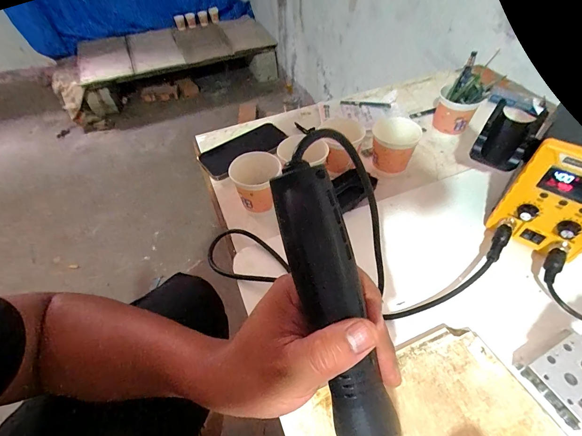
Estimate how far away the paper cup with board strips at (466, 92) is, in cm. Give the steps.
Edges: (498, 48), (440, 132)
Actual size ~ 17.6 cm
Size in pixels = sqrt((498 - 440)**2 + (132 - 48)**2) = 102 px
Focal length ~ 300 px
Distance = focal length * actual size / size in pixels = 300 * 17.6 / 102 = 51.8 cm
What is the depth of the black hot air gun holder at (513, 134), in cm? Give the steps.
Edges: (537, 99), (497, 169)
Actual size ~ 9.8 cm
Size in pixels = sqrt((537 - 497)**2 + (169 - 99)**2) = 81 px
Distance = focal length * actual size / size in pixels = 300 * 9.8 / 81 = 36.3 cm
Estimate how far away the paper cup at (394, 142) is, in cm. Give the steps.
Edges: (397, 116), (397, 174)
Actual size ~ 8.9 cm
Size in pixels = 174 - 116 = 58 px
Distance = focal length * actual size / size in pixels = 300 * 8.9 / 58 = 46.0 cm
